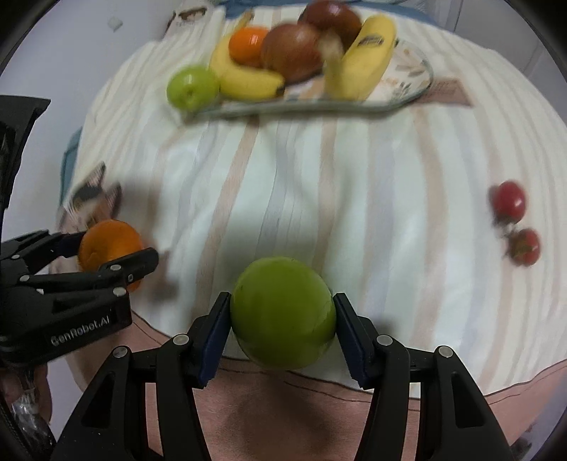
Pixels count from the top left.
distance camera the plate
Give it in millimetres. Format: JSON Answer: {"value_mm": 125}
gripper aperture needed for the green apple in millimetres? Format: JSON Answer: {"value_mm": 50}
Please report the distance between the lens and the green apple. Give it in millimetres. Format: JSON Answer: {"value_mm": 88}
